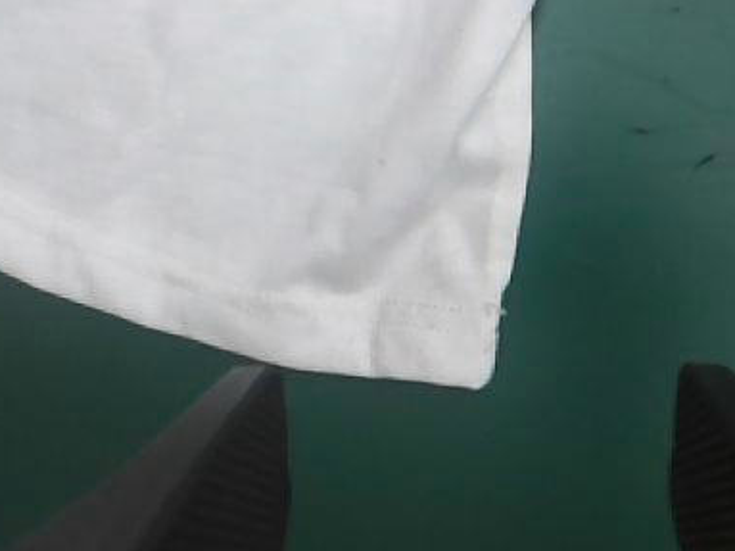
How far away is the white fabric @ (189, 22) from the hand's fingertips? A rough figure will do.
The white fabric is located 7 inches from the end effector's fingertips.

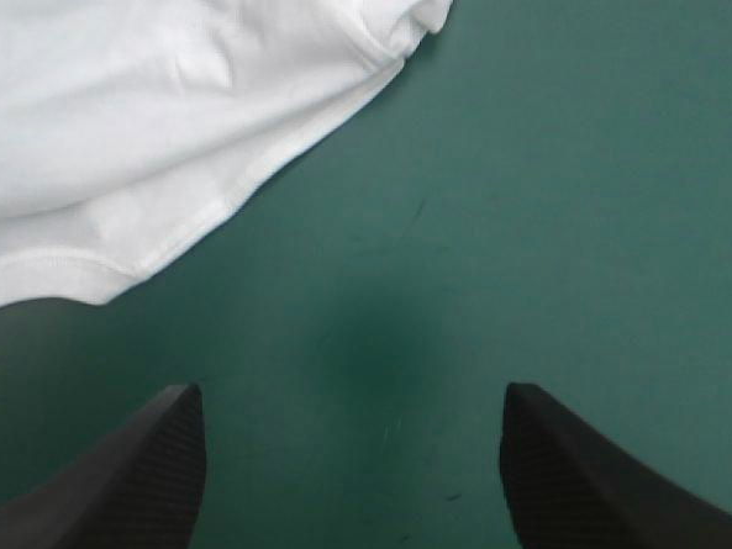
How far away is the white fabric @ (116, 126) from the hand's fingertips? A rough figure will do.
The white fabric is located 9 inches from the end effector's fingertips.

